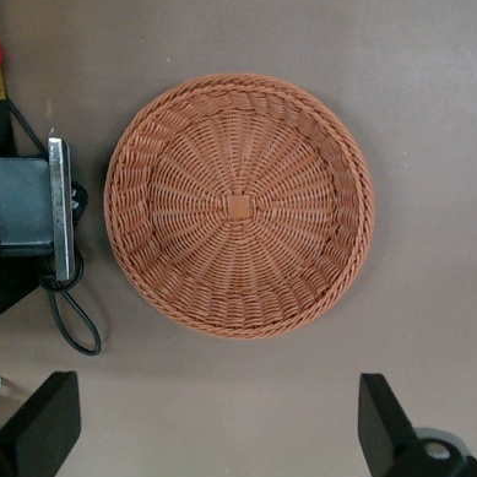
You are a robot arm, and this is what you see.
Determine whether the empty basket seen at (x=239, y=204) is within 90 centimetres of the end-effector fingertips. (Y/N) Y.
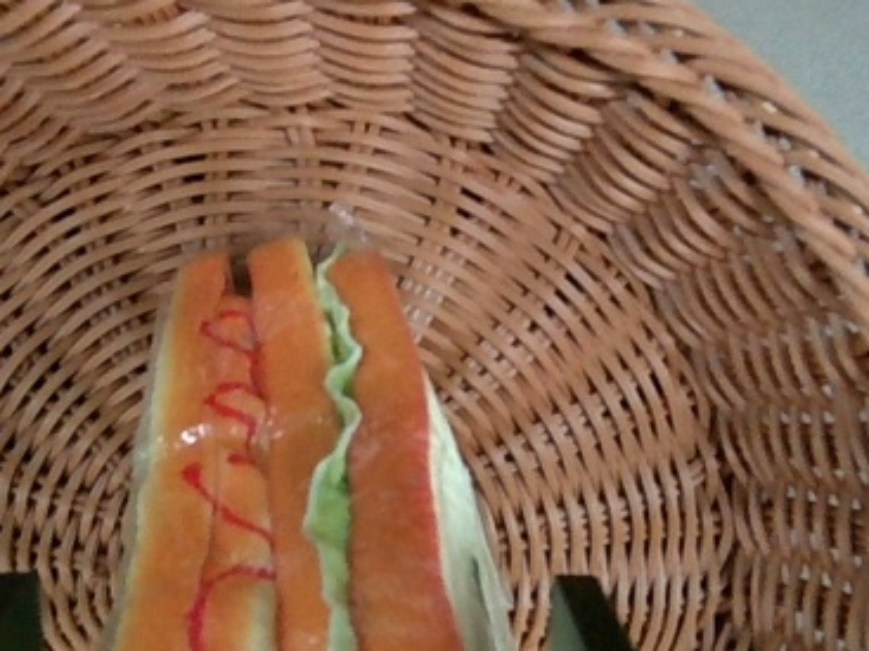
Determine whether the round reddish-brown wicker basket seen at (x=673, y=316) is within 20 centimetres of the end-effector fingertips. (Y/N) Y.
